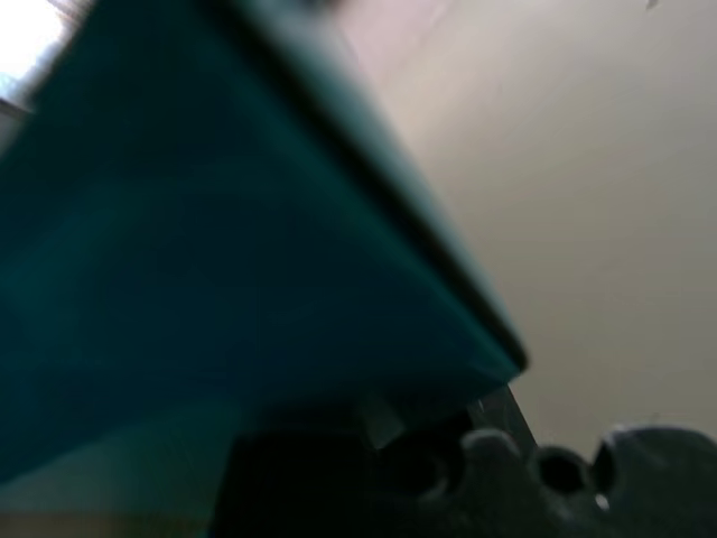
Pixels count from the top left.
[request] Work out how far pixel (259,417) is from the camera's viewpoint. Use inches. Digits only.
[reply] 2.8
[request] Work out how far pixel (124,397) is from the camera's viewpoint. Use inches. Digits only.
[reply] 2.5
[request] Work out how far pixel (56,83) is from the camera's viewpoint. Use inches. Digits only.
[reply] 1.5
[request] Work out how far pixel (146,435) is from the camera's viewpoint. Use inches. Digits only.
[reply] 2.8
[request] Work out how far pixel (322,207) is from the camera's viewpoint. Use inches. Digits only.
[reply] 2.0
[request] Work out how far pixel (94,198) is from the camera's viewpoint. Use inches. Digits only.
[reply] 1.9
